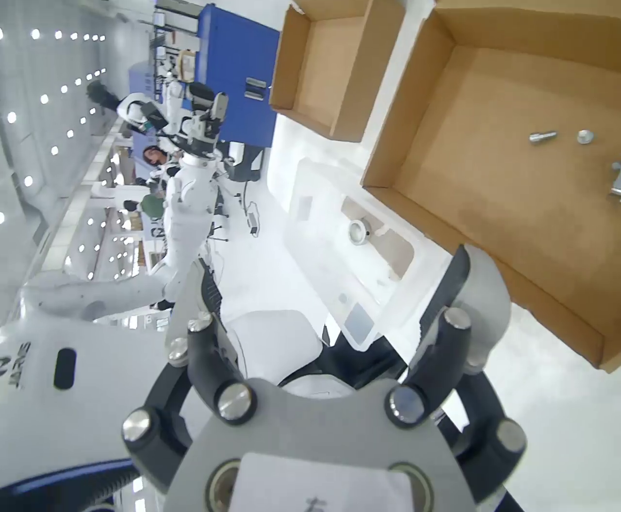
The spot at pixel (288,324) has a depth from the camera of 22.4 inches.
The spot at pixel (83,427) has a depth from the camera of 10.6 inches.
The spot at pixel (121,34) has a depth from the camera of 160.3 inches.
